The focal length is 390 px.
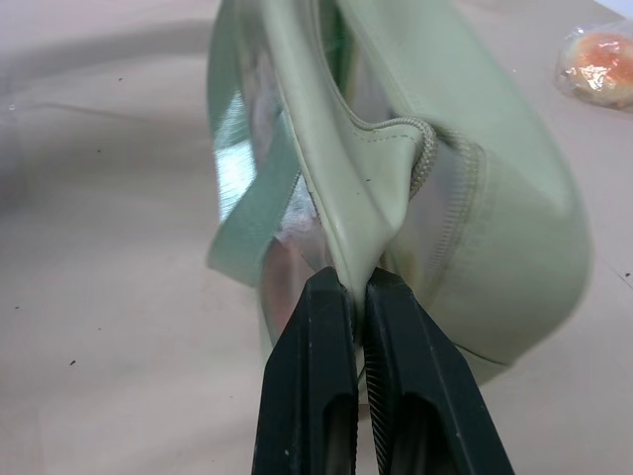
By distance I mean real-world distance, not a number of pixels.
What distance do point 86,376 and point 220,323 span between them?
73 millimetres

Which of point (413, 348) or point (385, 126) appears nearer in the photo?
point (413, 348)

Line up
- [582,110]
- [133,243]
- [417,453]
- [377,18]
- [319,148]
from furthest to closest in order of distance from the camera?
1. [582,110]
2. [133,243]
3. [377,18]
4. [319,148]
5. [417,453]

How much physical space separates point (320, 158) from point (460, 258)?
4.3 cm

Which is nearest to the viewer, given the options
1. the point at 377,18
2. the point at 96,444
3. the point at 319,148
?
the point at 319,148

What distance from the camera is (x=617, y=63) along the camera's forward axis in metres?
0.388

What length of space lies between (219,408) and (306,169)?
154 mm

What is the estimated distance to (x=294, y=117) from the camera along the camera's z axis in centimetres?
9.4

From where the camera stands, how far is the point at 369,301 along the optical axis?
0.079 m

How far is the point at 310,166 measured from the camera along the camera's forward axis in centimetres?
8.9

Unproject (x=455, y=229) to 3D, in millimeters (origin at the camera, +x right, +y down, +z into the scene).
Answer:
(36, -2, 98)

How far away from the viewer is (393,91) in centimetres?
11.7

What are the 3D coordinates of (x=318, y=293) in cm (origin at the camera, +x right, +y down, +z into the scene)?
(0.1, 1.1, 7.7)

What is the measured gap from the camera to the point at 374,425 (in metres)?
0.074

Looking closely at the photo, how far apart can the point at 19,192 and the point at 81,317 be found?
0.392 ft

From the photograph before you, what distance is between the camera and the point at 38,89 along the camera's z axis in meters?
0.339

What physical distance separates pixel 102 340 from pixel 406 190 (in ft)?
0.641

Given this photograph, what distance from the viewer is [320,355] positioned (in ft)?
0.210

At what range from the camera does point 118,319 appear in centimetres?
21.9

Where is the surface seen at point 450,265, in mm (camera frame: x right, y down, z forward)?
(35, 7, 99)

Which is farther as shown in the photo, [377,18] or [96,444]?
[96,444]

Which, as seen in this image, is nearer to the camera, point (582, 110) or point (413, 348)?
point (413, 348)

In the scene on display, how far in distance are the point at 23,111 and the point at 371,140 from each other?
352 millimetres
